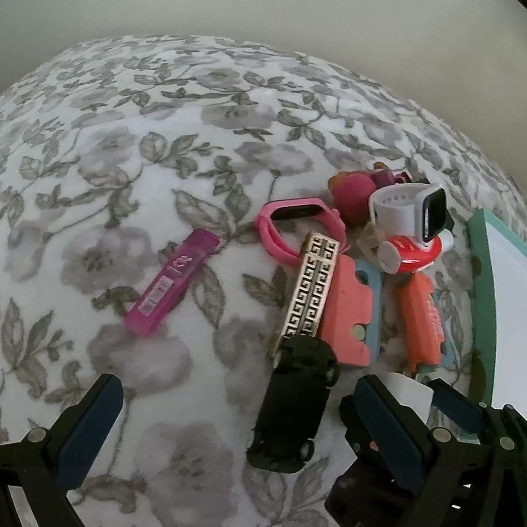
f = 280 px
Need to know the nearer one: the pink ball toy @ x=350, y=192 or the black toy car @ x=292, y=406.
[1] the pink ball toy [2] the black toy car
[2]
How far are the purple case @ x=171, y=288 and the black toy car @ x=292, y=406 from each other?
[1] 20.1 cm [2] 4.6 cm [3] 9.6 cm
[3]
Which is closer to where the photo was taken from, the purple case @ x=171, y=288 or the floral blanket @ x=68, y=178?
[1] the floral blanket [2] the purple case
[2]
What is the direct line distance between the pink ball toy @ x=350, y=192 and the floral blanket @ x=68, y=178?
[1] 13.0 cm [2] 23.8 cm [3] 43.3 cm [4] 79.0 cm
[2]
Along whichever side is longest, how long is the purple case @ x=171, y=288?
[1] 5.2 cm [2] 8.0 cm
[2]
